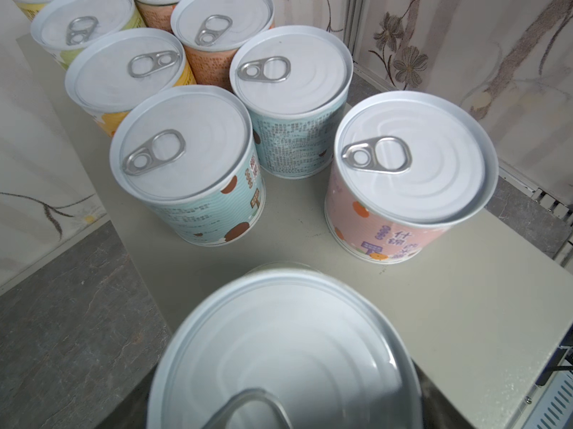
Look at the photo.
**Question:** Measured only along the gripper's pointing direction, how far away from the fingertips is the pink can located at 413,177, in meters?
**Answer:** About 0.046m

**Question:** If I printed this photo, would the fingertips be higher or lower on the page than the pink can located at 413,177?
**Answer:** Lower

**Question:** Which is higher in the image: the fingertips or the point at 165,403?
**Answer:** The fingertips

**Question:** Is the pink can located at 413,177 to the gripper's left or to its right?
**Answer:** Right

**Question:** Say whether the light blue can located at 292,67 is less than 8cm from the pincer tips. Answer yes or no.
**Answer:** No

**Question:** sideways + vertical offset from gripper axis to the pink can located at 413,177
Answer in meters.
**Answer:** Right: 0.061m, up: 0.050m

